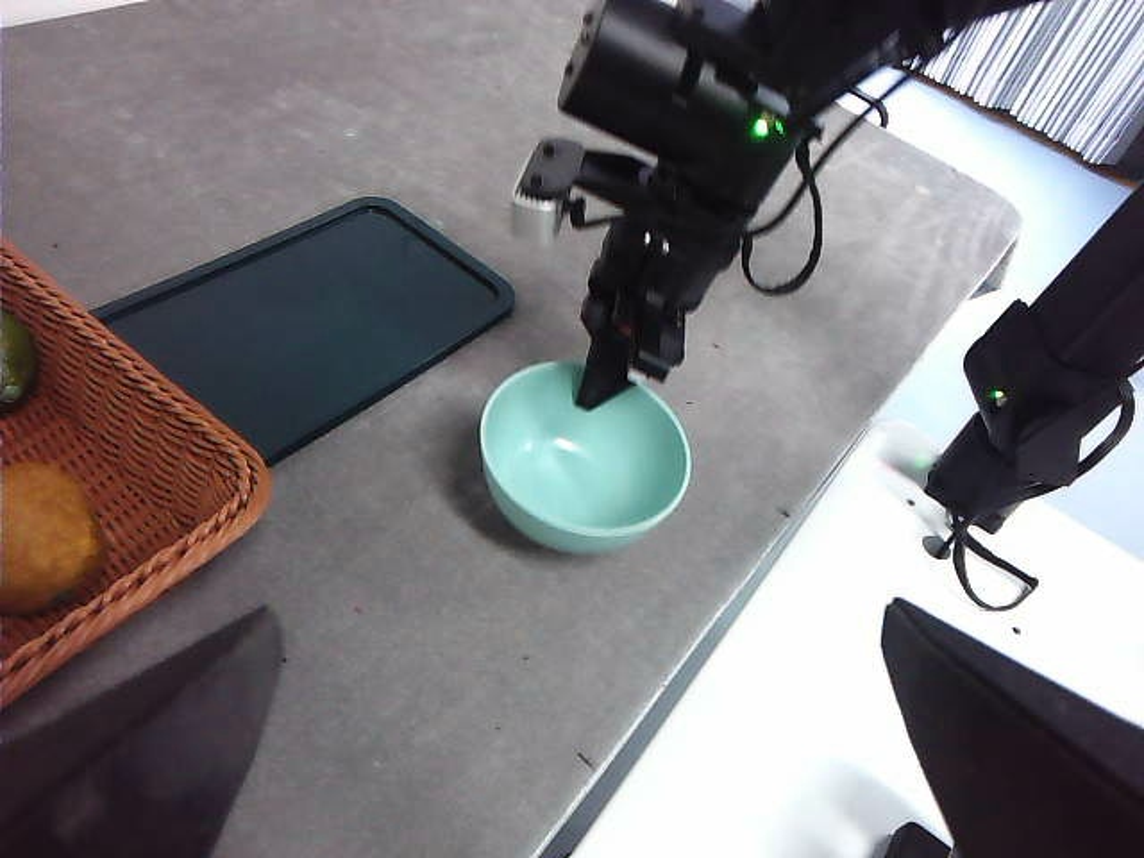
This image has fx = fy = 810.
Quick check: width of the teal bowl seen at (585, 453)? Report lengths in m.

0.121 m

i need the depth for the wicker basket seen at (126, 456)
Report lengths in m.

0.436 m

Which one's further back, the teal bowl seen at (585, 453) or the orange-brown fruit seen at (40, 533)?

The teal bowl

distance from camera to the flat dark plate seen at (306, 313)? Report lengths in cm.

55.8 cm

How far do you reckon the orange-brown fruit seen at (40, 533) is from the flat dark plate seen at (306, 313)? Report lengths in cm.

23.9 cm

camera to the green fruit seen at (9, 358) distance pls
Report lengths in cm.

42.2 cm

